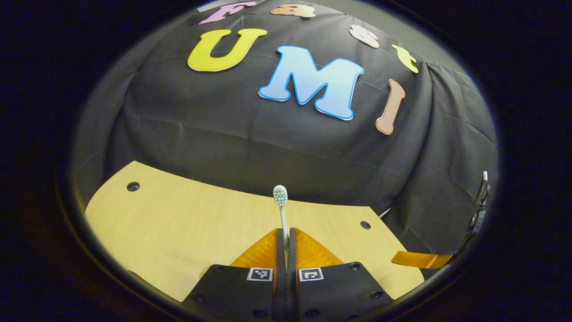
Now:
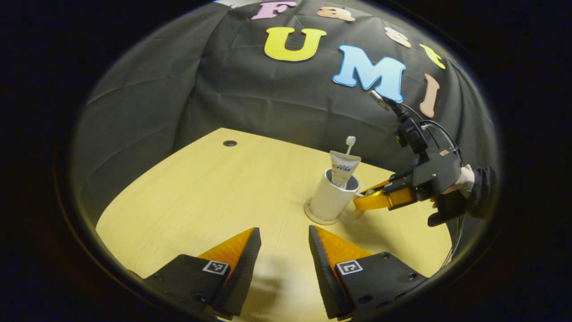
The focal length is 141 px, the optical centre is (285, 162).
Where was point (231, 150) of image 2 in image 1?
[133, 196]
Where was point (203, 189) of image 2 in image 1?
out of view
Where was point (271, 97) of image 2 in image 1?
[183, 122]
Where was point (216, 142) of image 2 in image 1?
[121, 185]
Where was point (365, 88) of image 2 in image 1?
[301, 102]
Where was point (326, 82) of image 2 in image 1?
[250, 98]
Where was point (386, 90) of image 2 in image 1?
[331, 104]
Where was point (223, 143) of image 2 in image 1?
[127, 186]
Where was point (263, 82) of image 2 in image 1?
[176, 103]
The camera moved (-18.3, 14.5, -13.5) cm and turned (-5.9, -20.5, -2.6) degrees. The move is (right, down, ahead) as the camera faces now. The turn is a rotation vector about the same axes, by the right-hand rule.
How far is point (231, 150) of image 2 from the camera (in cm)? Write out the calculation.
Match in image 1: (133, 196)
Lens distortion: too large to triangulate
Estimated depth ≈ 54.3 cm
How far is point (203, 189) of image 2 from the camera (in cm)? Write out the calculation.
Match in image 1: out of view, so can't triangulate
Estimated depth ≈ 33.1 cm
